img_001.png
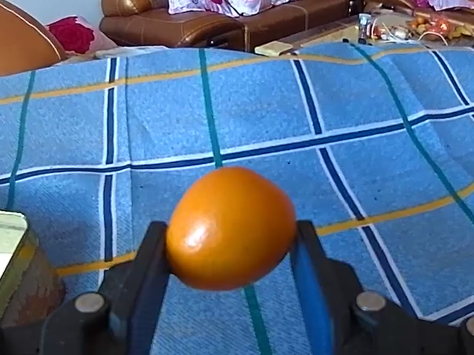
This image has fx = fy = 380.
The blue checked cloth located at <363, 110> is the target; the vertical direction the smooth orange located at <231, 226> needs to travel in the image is up.
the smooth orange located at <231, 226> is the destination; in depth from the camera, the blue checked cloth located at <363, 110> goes closer
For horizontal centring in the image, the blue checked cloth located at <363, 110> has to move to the left.
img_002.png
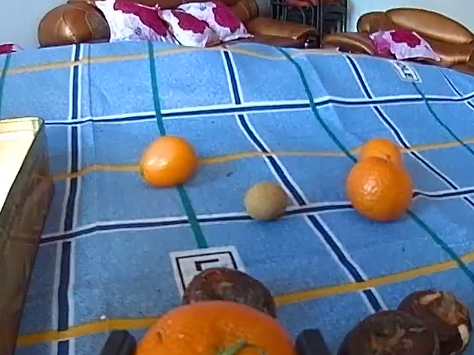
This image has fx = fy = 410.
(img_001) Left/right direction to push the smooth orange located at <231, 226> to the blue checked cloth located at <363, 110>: right.
